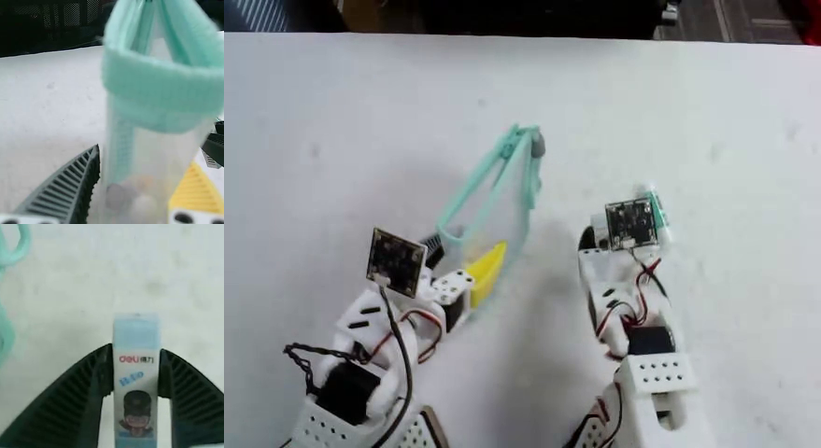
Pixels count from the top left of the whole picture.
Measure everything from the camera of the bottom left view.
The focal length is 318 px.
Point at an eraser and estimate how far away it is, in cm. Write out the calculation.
Position in the image: (136, 389)
Edge pixels: (114, 394), (157, 394)
Size in the image = 157 - 114 = 43 px
Physical size ≈ 1.7 cm
Depth = focal length · physical size / size in the image = 318 · 1.7 / 43 = 12.6 cm
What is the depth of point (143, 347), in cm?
12.2
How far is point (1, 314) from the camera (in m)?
0.200
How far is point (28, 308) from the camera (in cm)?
20.8
